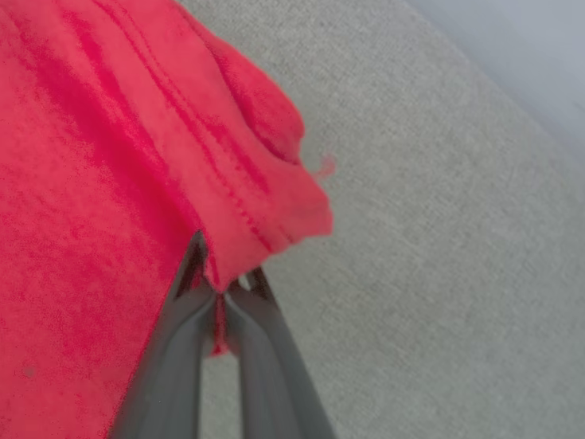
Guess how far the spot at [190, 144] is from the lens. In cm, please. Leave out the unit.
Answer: 15.7
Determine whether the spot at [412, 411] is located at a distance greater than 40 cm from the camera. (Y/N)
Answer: N
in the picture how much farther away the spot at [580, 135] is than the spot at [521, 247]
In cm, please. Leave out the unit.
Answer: 19.8
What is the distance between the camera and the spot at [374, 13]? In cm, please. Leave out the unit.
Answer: 21.4
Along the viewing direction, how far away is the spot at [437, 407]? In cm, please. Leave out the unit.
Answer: 22.3
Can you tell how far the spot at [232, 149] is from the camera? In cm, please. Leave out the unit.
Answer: 15.9
